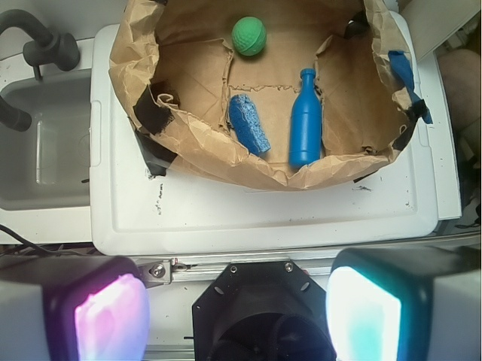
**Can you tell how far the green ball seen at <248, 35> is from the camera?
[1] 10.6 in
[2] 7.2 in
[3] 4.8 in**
[1] 10.6 in

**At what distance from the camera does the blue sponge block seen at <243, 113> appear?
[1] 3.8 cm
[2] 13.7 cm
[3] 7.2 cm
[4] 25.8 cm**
[4] 25.8 cm

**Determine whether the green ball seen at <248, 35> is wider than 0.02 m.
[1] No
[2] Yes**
[2] Yes

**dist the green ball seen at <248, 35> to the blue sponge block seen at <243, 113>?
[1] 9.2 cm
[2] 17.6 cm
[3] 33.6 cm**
[1] 9.2 cm

